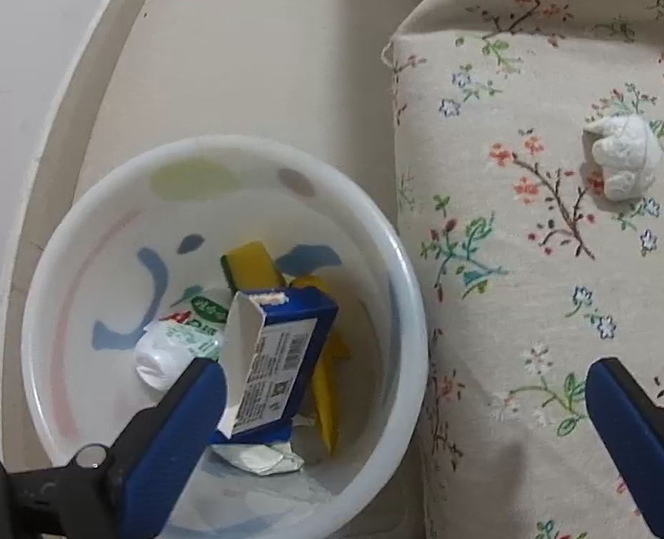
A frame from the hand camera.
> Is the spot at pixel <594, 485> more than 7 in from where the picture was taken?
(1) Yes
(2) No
2
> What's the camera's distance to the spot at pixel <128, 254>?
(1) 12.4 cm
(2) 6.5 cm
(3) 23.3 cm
3
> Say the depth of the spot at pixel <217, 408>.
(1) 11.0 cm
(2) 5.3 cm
1
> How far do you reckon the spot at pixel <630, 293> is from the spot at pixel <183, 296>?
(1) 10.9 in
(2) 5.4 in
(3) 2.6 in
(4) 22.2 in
1
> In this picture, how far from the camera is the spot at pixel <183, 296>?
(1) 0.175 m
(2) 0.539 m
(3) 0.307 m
3
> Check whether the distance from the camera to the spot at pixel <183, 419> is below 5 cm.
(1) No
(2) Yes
1
